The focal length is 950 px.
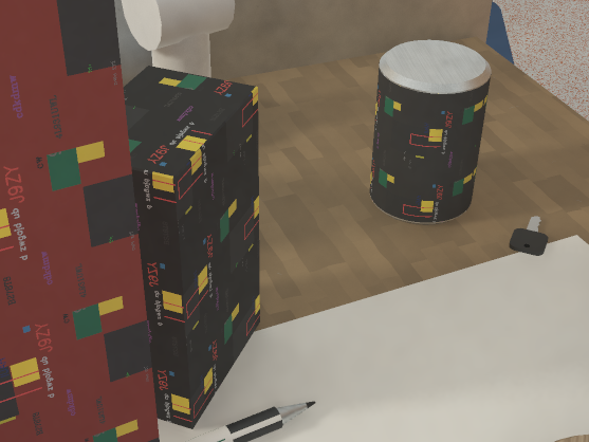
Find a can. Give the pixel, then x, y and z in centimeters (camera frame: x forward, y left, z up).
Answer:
(427,130), at (61.8, -8.7, 5.9)

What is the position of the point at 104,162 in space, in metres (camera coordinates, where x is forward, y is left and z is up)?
(0.288, 0.058, 0.018)

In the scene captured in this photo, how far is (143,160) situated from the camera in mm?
424

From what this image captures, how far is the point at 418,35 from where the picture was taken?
89.8 centimetres

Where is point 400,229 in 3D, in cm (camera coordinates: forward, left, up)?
(66.0, -7.4, -0.6)

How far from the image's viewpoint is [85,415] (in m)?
0.339

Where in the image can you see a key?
(529, 239)

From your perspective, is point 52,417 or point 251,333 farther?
point 251,333

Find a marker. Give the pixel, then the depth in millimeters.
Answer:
(228, 437), 488 millimeters

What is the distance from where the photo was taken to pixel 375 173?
66.5cm

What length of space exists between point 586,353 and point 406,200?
162 mm

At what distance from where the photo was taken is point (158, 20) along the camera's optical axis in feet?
2.189

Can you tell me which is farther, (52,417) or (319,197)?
(319,197)

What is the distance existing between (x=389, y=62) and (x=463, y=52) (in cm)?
5.4

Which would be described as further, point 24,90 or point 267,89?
point 267,89

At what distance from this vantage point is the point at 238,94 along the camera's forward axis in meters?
0.476

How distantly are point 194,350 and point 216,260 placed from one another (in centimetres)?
4.7

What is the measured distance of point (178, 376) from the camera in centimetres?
48.6

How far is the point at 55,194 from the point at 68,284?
3.5cm

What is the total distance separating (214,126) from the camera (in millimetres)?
450
